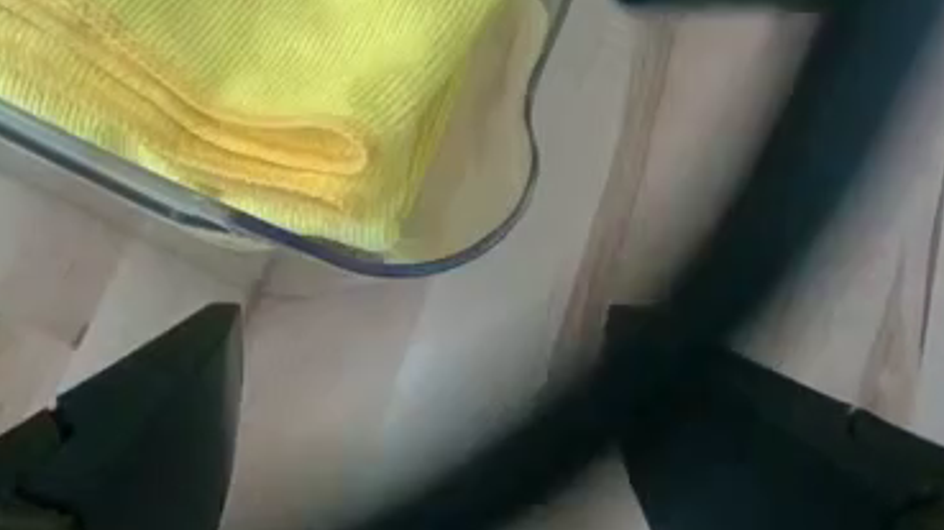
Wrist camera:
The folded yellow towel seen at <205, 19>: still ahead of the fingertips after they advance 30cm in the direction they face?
no
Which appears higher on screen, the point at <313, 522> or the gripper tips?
the gripper tips
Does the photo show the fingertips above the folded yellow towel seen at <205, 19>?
no
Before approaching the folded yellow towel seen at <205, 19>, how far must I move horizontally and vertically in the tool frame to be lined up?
4.8cm left; 2.4cm up
